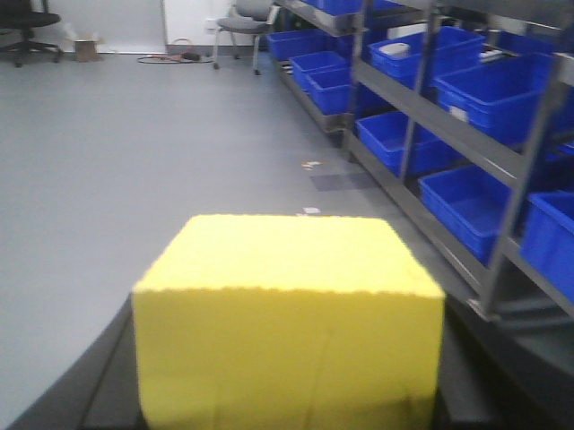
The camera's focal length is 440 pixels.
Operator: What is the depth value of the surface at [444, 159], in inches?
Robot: Approx. 83.0 inches
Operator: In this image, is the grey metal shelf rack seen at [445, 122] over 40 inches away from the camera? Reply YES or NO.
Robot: YES
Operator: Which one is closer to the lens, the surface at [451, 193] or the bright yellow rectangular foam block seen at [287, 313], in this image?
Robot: The bright yellow rectangular foam block seen at [287, 313]
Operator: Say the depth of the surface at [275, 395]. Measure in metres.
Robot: Approx. 0.079 metres
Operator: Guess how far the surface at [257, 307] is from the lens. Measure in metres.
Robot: Approx. 0.074 metres
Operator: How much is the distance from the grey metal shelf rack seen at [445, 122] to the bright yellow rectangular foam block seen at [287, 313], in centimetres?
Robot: Approx. 167.0 centimetres
